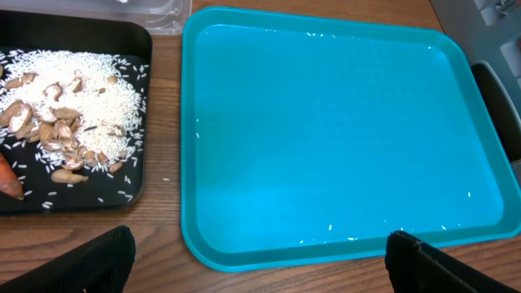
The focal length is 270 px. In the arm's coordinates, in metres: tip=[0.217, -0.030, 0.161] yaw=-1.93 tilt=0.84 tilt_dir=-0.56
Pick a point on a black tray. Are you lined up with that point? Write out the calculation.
Black tray: pixel (33, 31)
Where the gripper would land if lowered vertically: (220, 244)
Gap right in the picture: about -0.195 m
Gap up in the picture: about 0.193 m
Picture right, in the arm's axes = (cos(yaw), sin(yaw)) = (cos(-1.93), sin(-1.93)) = (-0.352, -0.936)
Picture up, in the arm's axes = (-sin(yaw), cos(yaw)) = (0.936, -0.352)
Move = gap right * picture right + gap up * picture up = -0.195 * (-0.352, -0.936) + 0.193 * (0.936, -0.352) = (0.249, 0.115) m
Goal = tip + move = (0.217, -0.030) + (0.249, 0.115) = (0.466, 0.085) m
Distance to move = sqrt(0.249^2 + 0.115^2) = 0.274 m
Lined up (within 0.02 m)? 0.274 >= 0.02, so no
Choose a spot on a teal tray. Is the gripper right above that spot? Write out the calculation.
Teal tray: pixel (343, 150)
Where the gripper would land if lowered vertically: (220, 244)
Gap right in the picture: about 0.137 m
Gap up in the picture: about 0.106 m
Picture right, in the arm's axes = (cos(yaw), sin(yaw)) = (cos(-1.93), sin(-1.93)) = (-0.352, -0.936)
Picture up, in the arm's axes = (-sin(yaw), cos(yaw)) = (0.936, -0.352)
Move = gap right * picture right + gap up * picture up = 0.137 * (-0.352, -0.936) + 0.106 * (0.936, -0.352) = (0.051, -0.166) m
Goal = tip + move = (0.217, -0.030) + (0.051, -0.166) = (0.268, -0.196) m
Distance to move = sqrt(0.051^2 + (-0.166)^2) = 0.174 m
Lined up (within 0.02 m)? 0.174 >= 0.02, so no
